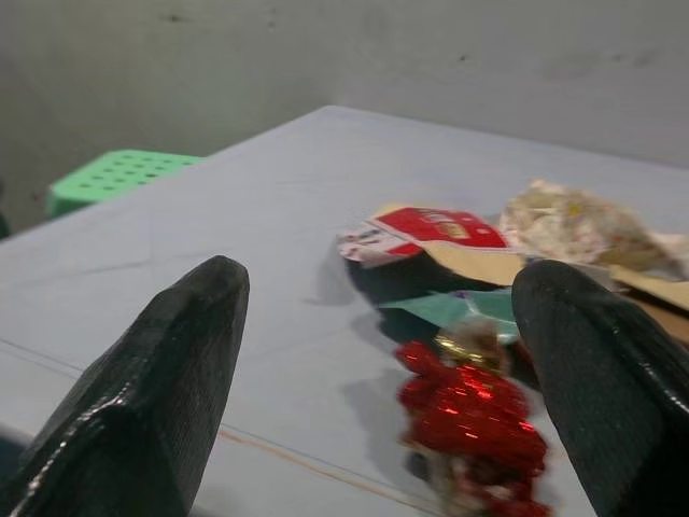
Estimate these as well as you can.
**Question:** I want the one farther from the camera, the shiny red wrapper seen at (469, 415) or pixel (419, 236).
**Answer:** Pixel (419, 236).

**Question:** Estimate the distance from the camera to pixel (310, 490). Use metres. Roughly is fine.
**Answer:** 0.17 m.

**Question:** dist the shiny red wrapper seen at (469, 415) to pixel (79, 320)? Use metres. Roughly is fine.
**Answer:** 0.21 m.

**Question:** Depth reading at pixel (213, 131)? Use metres. Roughly is fine.
**Answer:** 0.95 m.

**Question:** Is the camera more than 0.5 m away from pixel (118, 175)? Reply YES or NO.
**Answer:** YES.

**Question:** Would you say pixel (648, 365) or pixel (79, 320) is farther from the camera?
**Answer:** Pixel (79, 320).

